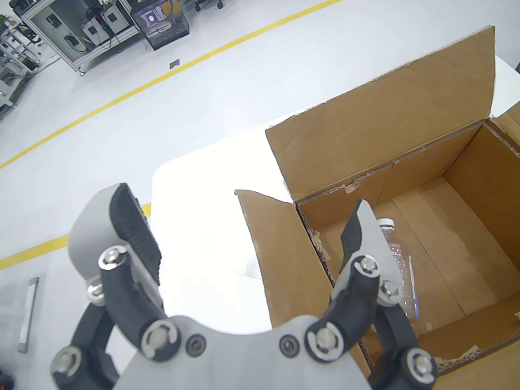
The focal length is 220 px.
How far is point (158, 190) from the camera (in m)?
0.639
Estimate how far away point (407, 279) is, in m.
0.332
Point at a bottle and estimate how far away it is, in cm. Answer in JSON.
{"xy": [409, 302], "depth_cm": 30.8}
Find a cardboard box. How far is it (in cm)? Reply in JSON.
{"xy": [410, 142], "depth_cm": 29.3}
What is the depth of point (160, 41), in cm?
240.1
